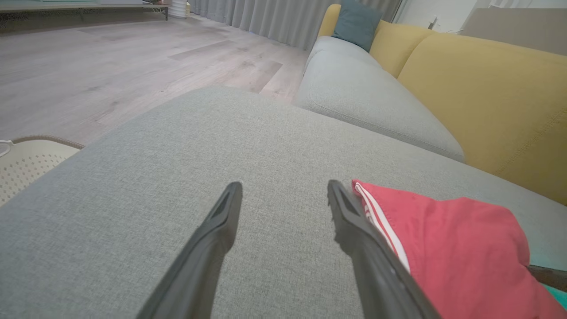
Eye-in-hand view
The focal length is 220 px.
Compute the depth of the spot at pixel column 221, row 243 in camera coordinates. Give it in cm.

About 7.8 cm.

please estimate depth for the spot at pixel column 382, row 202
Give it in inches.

9.2 in or so.

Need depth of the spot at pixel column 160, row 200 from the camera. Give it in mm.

It's roughly 204 mm from the lens.

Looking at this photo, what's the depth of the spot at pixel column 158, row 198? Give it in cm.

Depth: 20.5 cm.

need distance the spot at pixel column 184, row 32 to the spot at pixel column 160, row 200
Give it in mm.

My estimate is 2692 mm.

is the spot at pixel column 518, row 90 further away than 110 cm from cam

No

